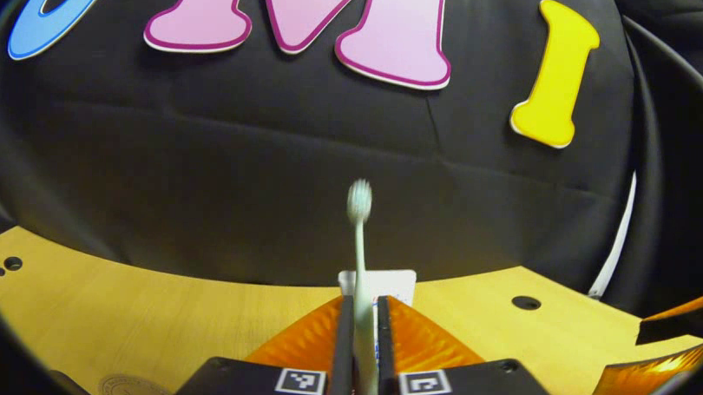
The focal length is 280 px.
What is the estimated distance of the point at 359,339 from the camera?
0.116 metres

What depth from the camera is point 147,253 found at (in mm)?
315

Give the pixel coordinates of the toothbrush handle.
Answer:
(361, 273)

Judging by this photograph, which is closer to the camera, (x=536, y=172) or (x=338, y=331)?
(x=338, y=331)

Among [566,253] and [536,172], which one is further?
[566,253]

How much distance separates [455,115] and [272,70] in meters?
0.235

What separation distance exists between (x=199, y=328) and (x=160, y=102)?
0.285 m

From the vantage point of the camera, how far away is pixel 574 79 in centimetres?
34.8

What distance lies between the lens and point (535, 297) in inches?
15.61

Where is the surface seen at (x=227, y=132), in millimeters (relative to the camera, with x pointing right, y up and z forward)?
(-136, 78, 274)

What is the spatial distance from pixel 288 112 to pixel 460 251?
0.353m

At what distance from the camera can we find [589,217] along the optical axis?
0.510 meters

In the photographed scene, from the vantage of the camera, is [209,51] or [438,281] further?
[438,281]

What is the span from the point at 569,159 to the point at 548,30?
28.0 cm

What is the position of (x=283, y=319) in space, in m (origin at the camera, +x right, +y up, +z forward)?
(-0.086, -0.174, 0.309)

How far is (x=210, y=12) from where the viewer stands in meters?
0.202

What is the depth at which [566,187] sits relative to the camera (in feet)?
1.416

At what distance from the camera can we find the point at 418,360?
3.08 inches
